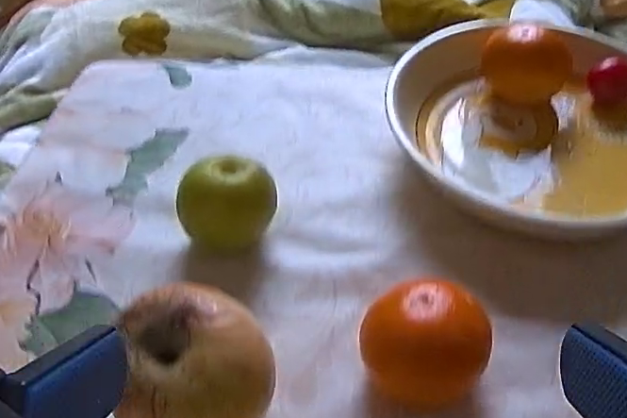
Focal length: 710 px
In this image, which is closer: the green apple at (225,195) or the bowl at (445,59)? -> green apple
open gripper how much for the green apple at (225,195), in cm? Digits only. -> 5.1
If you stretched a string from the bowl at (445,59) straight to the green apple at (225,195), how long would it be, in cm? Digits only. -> 19.6
